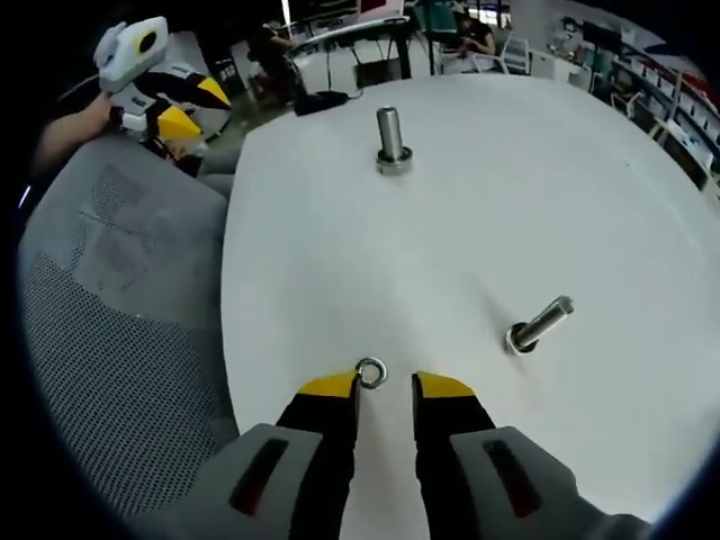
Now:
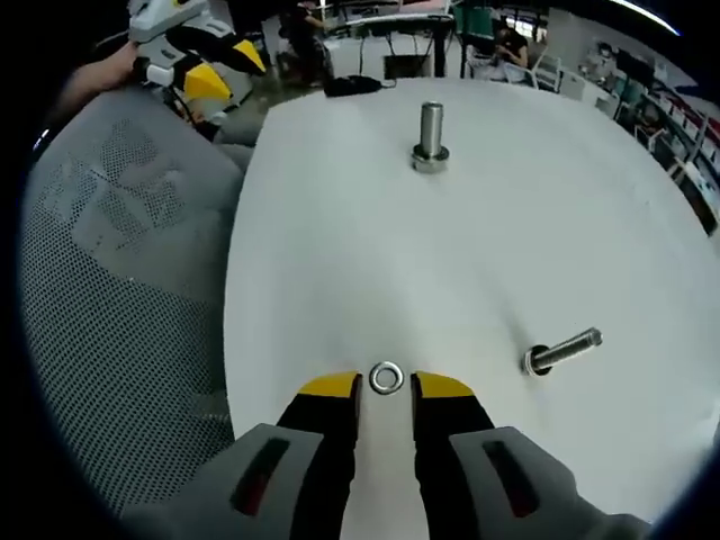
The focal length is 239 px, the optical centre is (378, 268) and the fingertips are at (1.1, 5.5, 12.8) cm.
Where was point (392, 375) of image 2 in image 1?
[376, 369]
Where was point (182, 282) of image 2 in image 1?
[185, 315]
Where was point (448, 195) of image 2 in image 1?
[416, 192]
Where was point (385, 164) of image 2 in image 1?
[353, 173]
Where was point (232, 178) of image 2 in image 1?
[217, 208]
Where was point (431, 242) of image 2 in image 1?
[402, 239]
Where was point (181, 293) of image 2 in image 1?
[185, 324]
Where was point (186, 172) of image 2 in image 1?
[174, 208]
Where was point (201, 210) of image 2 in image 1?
[193, 242]
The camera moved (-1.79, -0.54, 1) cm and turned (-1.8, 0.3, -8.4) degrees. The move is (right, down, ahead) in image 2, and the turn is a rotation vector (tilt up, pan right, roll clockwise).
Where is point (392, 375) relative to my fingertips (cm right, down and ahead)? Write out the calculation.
Match in image 1: (376, 369)
Lens distortion: too large to triangulate
Depth ≈ 12.2 cm
Right of the camera ≈ 0.8 cm
Down from the camera ≈ 5.9 cm
From the fingertips = (right, down, depth) − fingertips = (0.8, 5.9, 12.2) − (1.1, 5.5, 12.8) = (-0.3, 0.4, -0.6) cm
Would the fingertips close on that exact spot? yes
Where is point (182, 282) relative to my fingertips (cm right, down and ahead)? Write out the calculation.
Match in image 1: (185, 315)
Lens distortion: too large to triangulate
Depth ≈ 15.3 cm
Right of the camera ≈ -16.9 cm
Down from the camera ≈ 1.2 cm
From the fingertips = (right, down, depth) − fingertips = (-16.9, 1.2, 15.3) − (1.1, 5.5, 12.8) = (-18.0, -4.3, 2.5) cm
Would the fingertips close on that exact spot? no
